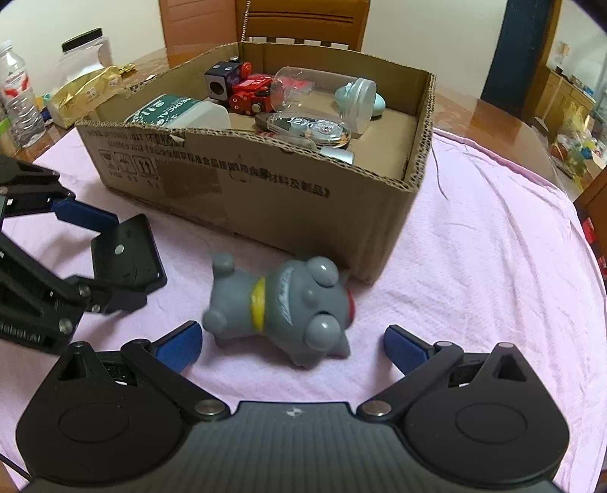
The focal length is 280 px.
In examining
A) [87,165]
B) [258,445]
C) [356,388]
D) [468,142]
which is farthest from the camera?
[468,142]

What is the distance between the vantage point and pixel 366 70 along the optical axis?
262 millimetres

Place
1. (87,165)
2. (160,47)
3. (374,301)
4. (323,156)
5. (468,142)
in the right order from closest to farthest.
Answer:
(323,156) → (374,301) → (87,165) → (468,142) → (160,47)

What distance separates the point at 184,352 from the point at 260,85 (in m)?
0.252

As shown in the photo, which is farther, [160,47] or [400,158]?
[160,47]

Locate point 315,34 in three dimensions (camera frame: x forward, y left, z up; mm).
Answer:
(605, -59, 635)

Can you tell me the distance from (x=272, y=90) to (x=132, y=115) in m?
0.129

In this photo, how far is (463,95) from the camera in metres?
0.390

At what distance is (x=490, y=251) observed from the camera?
0.181 meters

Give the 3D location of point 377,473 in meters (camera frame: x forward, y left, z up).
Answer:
(0.037, -0.014, -0.037)

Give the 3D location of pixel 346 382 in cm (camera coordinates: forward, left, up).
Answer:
(13.4, -2.7, -6.3)

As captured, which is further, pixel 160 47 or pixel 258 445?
pixel 160 47

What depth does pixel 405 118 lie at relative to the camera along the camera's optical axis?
269 mm

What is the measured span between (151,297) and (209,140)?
10.1cm

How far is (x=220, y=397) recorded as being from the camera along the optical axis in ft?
0.421

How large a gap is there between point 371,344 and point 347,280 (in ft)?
0.135

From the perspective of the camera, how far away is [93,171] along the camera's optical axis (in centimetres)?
23.3

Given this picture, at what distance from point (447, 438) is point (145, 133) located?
0.185 meters

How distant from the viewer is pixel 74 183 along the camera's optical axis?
0.224 m

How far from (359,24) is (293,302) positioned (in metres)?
0.792

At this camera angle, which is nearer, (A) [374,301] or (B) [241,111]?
(A) [374,301]

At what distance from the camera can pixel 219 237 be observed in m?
0.183

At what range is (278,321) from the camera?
0.379 feet
